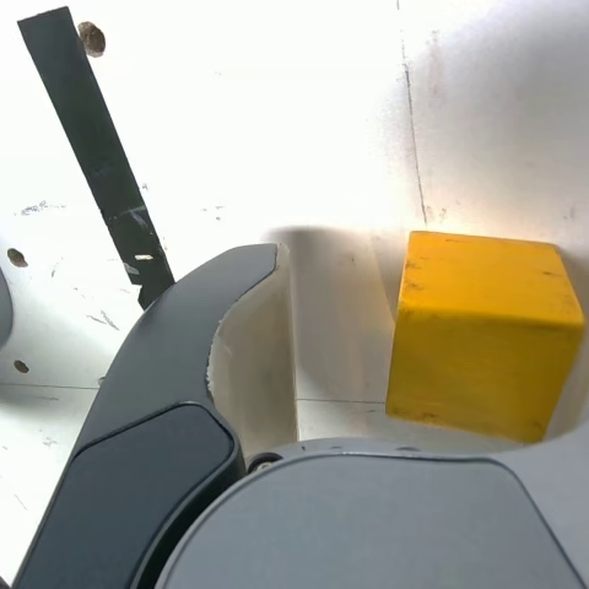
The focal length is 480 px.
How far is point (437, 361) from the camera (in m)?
0.118
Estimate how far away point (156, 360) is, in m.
0.083
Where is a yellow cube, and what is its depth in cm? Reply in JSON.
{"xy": [490, 319], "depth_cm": 10.8}
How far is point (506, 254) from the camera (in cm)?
12.9
